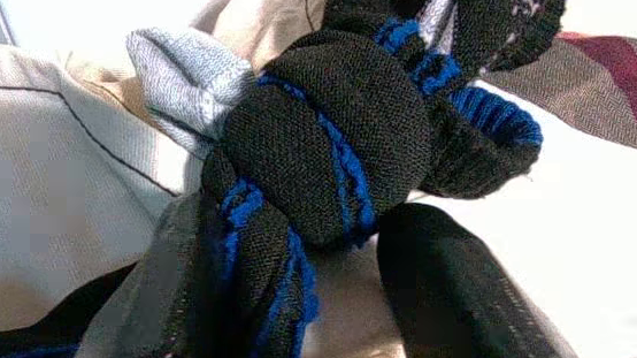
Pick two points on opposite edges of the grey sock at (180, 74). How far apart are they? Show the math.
Physical size ~ 2.4 cm
Edges: (153, 114), (208, 35)
Size in pixels = sqrt((208 - 153)**2 + (114 - 35)**2) = 96 px
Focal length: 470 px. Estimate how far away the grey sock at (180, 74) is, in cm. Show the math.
Depth = focal length * physical size / size in pixels = 470 * 2.4 / 96 = 11.8 cm
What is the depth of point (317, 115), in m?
0.086
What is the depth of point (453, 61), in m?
0.088
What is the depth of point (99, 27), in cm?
21.7
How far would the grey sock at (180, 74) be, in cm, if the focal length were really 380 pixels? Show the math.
Depth = focal length * physical size / size in pixels = 380 * 2.4 / 96 = 9.5 cm
